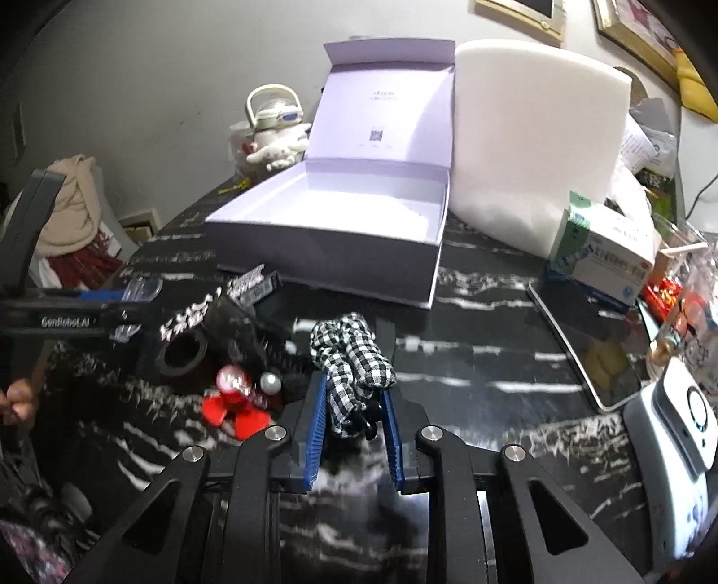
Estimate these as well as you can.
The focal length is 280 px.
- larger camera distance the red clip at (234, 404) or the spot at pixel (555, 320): spot at pixel (555, 320)
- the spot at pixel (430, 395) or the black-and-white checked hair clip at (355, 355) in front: black-and-white checked hair clip at (355, 355)
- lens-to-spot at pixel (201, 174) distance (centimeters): 68
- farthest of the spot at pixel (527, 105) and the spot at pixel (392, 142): spot at pixel (392, 142)
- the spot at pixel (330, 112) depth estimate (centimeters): 37
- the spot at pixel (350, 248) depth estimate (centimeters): 21
